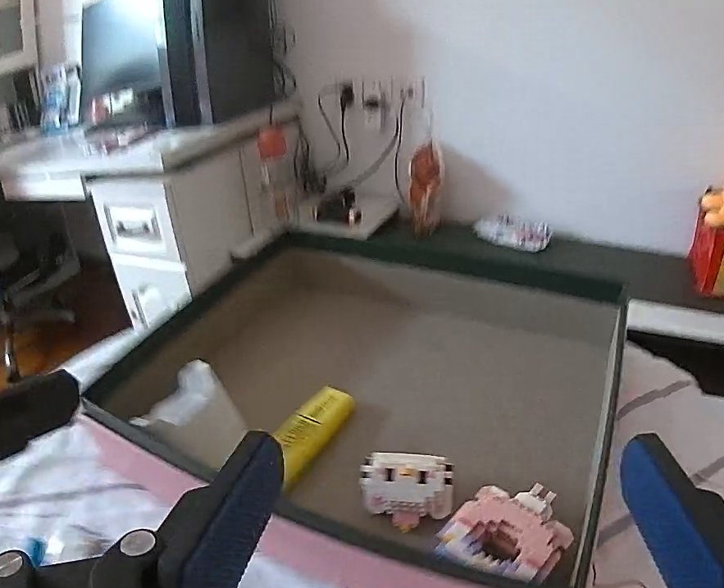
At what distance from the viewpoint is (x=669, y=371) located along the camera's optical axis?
307mm

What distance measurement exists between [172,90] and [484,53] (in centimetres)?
77.1

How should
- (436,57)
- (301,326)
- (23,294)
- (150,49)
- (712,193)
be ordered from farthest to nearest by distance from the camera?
1. (23,294)
2. (150,49)
3. (436,57)
4. (712,193)
5. (301,326)

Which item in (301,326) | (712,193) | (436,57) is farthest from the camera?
(436,57)

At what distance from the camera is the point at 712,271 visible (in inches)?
35.79

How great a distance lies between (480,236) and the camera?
1247 millimetres

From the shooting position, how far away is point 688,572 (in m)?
0.064

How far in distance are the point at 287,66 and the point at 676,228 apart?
115.4cm

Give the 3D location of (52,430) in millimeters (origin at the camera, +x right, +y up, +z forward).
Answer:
(-90, -37, 121)

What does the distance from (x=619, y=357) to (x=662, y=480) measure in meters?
0.196

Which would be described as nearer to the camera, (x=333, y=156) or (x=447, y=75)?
(x=447, y=75)

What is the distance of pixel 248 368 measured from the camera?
0.356 m

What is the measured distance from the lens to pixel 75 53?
171.3 cm

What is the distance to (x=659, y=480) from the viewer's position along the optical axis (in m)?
0.082

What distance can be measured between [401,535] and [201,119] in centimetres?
115.0

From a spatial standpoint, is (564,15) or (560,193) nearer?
(564,15)

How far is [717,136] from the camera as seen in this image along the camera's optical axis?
3.083ft

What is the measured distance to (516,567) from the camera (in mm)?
183

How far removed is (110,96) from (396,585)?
176.6cm

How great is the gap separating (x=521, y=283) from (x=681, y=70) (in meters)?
0.974

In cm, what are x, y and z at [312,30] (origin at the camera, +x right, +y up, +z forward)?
(-16.0, 72.2, 126.5)

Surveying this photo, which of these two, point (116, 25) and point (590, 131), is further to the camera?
point (116, 25)

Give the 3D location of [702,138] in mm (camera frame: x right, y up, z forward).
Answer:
(789, 384, 960)
